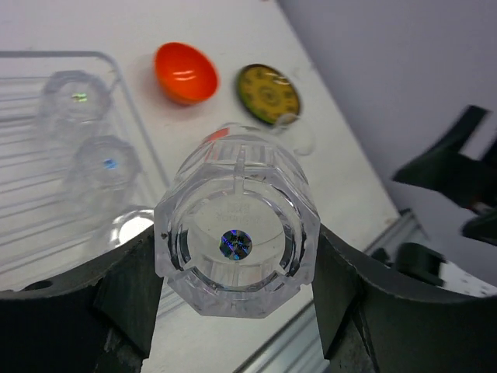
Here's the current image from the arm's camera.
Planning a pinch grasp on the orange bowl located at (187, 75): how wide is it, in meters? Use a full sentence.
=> For the orange bowl located at (187, 75), the width is 0.108m.
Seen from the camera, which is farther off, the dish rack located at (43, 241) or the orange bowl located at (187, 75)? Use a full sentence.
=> Comparing how far the dish rack located at (43, 241) and the orange bowl located at (187, 75) are from the camera, the farther is the orange bowl.
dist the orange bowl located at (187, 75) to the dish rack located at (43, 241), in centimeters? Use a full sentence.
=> A straight line from the orange bowl located at (187, 75) to the dish rack located at (43, 241) would be 34.0cm long.
